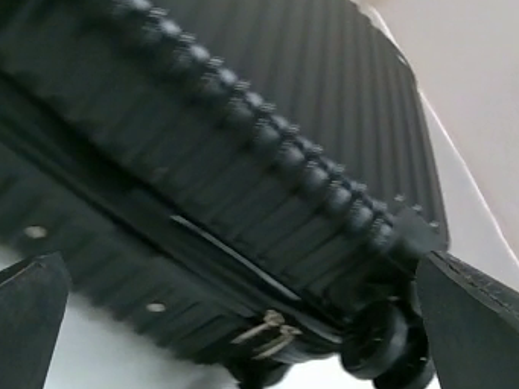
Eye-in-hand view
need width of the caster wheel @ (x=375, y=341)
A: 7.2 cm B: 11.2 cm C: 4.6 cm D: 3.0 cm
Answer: C: 4.6 cm
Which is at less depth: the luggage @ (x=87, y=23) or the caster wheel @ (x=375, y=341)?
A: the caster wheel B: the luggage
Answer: B: the luggage
